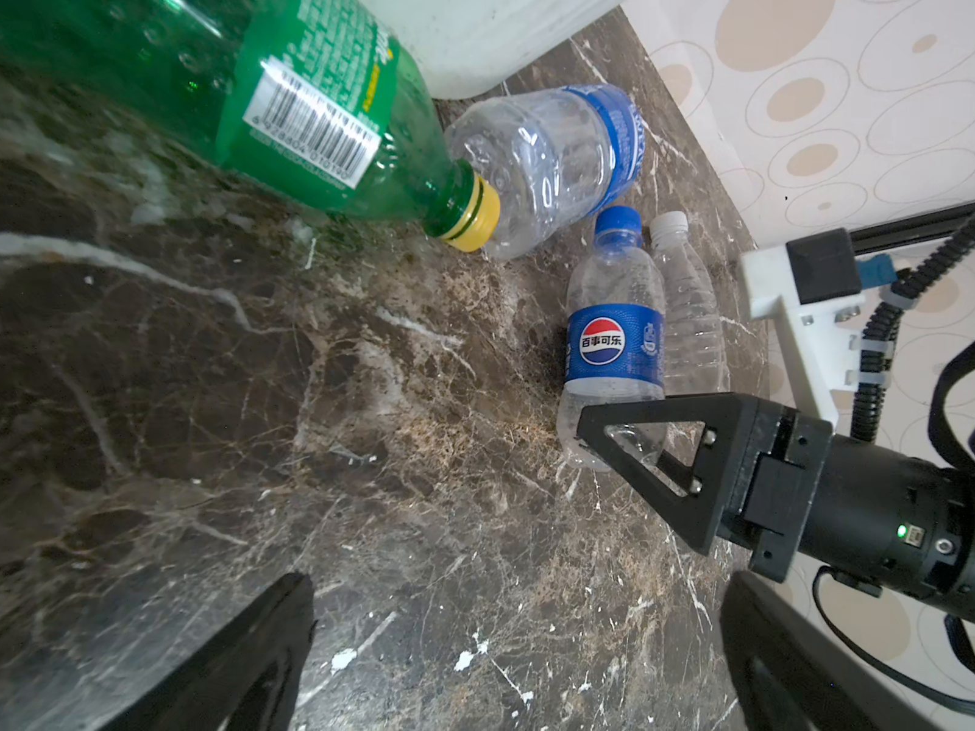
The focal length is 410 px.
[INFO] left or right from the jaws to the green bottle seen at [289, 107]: left
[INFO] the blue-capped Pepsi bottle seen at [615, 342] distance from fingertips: 15.5cm
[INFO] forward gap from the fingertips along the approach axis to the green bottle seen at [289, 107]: 6.3cm
